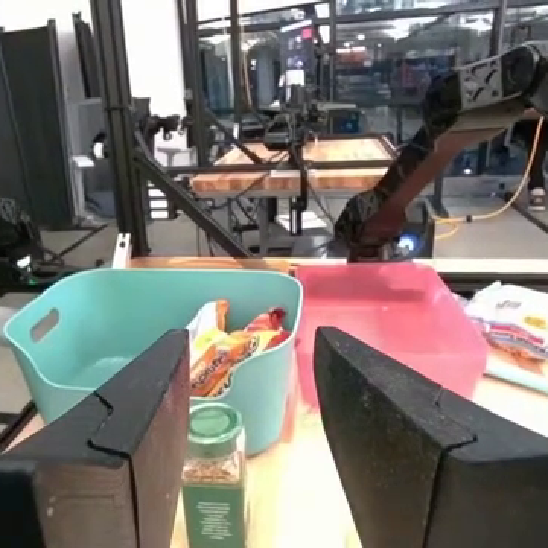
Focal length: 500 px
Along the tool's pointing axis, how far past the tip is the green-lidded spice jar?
Around 15.9 cm to go.
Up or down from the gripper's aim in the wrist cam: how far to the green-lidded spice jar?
Looks like 20.3 cm down.
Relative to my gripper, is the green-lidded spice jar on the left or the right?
Left for the green-lidded spice jar.
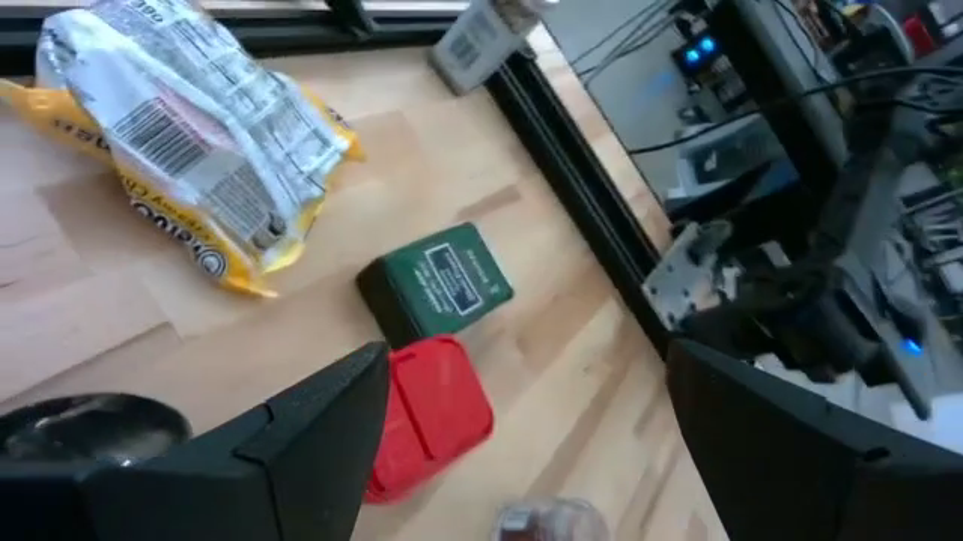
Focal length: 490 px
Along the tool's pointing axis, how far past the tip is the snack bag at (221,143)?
Around 12.7 cm to go.
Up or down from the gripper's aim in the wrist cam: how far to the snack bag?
Looks like 3.7 cm up.
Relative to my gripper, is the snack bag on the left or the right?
Left for the snack bag.
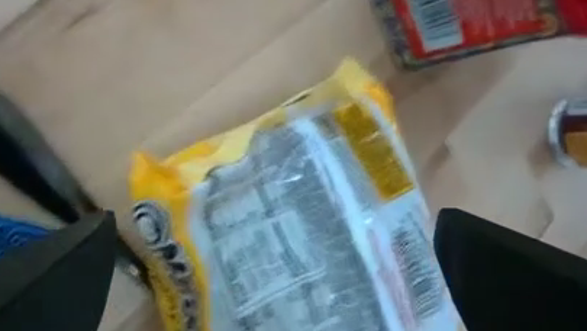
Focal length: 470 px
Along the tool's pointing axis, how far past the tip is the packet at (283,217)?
Around 3.3 cm to go.
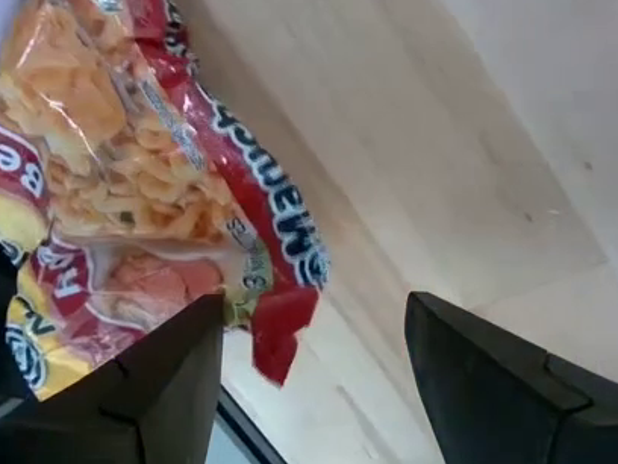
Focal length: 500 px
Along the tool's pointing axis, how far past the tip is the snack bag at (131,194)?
Around 1.3 cm to go.
